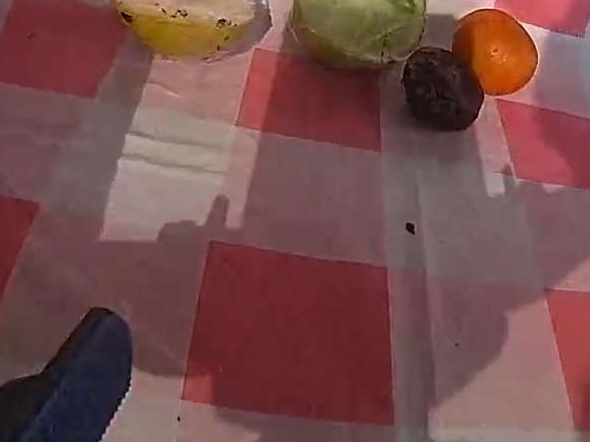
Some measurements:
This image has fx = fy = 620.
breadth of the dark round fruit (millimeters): 37
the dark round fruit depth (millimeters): 245
